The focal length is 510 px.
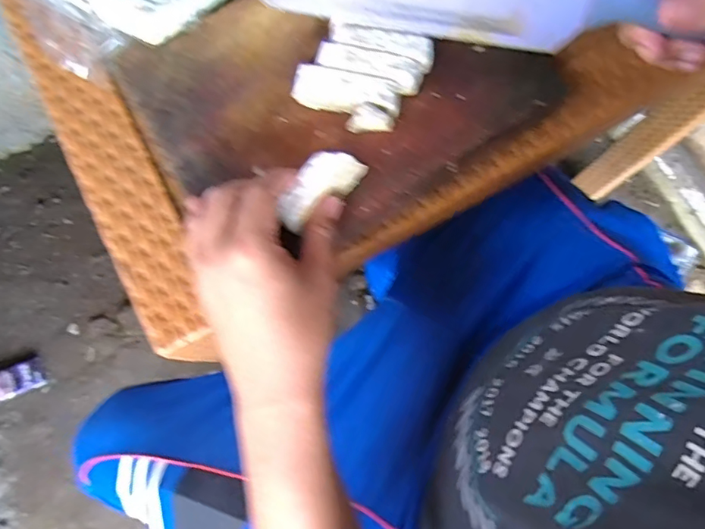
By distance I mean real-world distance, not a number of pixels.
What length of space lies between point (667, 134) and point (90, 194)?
0.83 m

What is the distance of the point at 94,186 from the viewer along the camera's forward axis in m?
0.42

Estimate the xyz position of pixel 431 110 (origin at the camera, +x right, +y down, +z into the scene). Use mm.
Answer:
(62, -122, 402)

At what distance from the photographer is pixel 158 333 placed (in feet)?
1.30

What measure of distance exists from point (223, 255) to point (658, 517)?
0.26 meters

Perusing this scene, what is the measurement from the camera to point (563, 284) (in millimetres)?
497

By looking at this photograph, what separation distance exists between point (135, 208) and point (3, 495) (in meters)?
0.94

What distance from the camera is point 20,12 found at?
0.46 m

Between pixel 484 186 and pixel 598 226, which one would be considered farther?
pixel 598 226

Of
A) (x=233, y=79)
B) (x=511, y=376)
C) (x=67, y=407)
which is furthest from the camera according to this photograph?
(x=67, y=407)

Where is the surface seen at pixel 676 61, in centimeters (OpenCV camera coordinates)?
(21.3, -13.4, 33.5)

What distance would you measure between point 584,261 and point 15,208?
123.3 centimetres

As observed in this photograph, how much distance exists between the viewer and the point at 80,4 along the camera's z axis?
1.398 feet

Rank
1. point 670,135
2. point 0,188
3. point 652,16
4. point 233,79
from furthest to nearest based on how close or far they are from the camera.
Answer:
1. point 0,188
2. point 670,135
3. point 233,79
4. point 652,16

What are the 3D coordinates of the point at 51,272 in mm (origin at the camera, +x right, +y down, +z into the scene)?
(-679, 18, 1150)

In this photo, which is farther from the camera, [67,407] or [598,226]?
[67,407]

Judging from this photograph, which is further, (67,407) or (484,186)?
(67,407)

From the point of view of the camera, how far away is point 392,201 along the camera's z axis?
0.38 meters

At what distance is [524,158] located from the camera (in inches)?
16.71

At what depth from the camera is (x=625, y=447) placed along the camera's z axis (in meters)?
0.26

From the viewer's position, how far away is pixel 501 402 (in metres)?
0.35

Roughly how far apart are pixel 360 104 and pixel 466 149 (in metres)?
0.09

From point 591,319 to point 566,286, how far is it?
148mm
